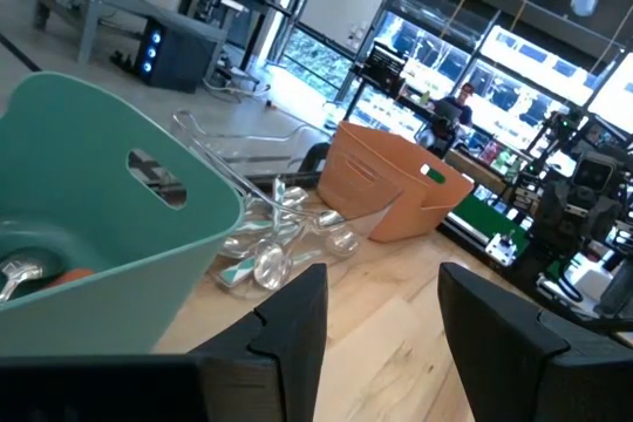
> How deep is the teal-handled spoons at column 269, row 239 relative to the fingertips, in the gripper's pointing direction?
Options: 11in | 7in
11in
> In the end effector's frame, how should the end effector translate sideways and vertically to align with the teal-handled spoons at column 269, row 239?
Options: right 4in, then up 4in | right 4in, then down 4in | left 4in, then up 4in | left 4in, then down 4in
left 4in, then down 4in
